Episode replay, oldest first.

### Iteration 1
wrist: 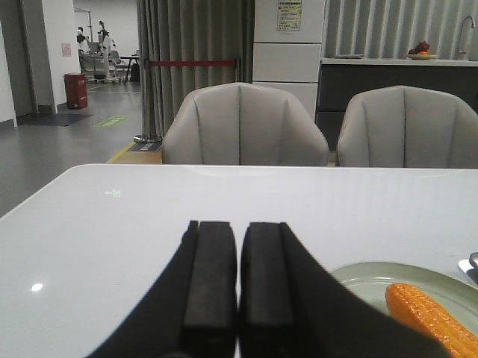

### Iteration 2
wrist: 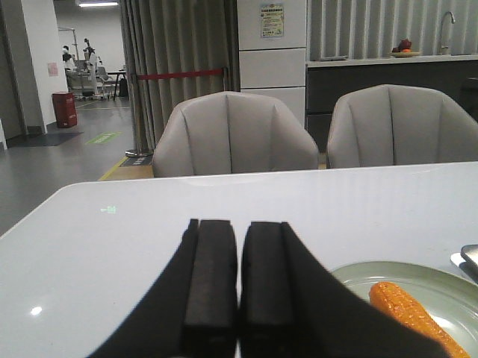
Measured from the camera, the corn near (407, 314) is 33.4 centimeters away.
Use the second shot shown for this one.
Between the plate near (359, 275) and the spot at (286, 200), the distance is 29.3 centimeters.
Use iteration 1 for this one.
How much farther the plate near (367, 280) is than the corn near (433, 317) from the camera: 9.8 centimeters.
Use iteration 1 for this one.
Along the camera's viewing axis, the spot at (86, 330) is 36.9 centimeters out.
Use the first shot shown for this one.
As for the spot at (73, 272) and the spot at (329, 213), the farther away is the spot at (329, 213).
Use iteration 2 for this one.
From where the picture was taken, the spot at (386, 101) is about 120.1 centimeters away.
